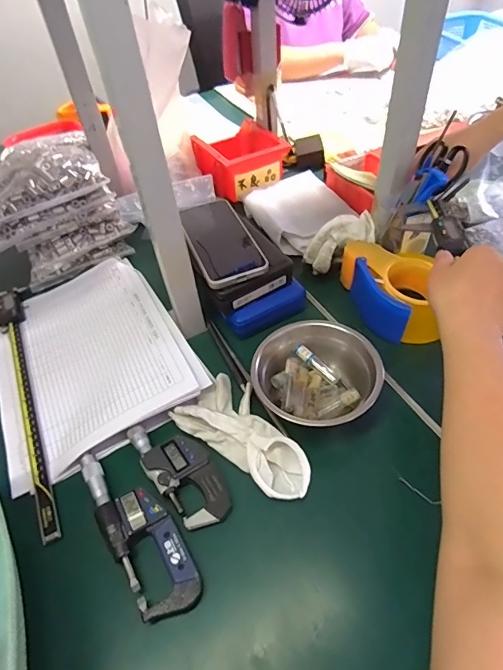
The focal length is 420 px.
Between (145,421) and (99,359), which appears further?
(99,359)

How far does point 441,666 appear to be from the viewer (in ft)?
0.682

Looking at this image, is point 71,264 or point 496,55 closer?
point 71,264

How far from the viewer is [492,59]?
0.866 metres

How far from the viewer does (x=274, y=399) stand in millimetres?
462

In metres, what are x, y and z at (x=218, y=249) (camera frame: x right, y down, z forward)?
(-0.069, -0.181, 0.890)

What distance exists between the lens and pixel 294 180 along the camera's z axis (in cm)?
70.9

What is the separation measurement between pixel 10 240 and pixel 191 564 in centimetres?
46.0

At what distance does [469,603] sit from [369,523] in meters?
0.599

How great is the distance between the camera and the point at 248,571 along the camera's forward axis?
81.8 cm

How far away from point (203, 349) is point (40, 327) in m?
0.232

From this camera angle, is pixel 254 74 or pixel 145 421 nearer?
pixel 145 421

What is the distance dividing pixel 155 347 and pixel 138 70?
284mm

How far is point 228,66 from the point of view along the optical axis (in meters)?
0.688

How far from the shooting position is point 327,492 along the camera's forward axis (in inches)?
32.55

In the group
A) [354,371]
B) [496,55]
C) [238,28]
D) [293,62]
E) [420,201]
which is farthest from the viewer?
[293,62]

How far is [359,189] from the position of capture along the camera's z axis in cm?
64.1

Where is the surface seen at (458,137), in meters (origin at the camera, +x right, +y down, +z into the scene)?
(0.282, -0.270, 0.575)

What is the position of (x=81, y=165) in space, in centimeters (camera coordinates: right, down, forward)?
(-23.1, -23.0, 57.2)

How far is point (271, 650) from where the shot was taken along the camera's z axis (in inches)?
29.38

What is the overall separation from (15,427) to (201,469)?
218 millimetres

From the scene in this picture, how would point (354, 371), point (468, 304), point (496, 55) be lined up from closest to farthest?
point (468, 304) → point (354, 371) → point (496, 55)

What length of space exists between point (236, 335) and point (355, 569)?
0.516 m
